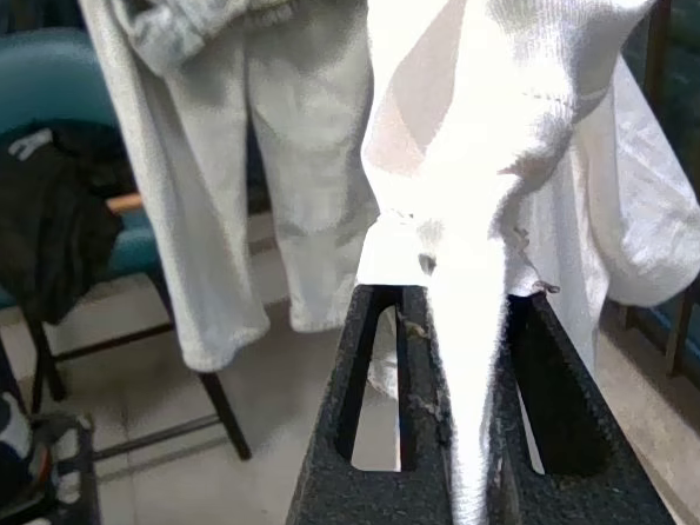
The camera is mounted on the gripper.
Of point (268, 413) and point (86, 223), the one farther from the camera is point (268, 413).
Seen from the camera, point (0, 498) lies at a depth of 2 ft.
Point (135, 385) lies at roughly 6 ft from the camera.
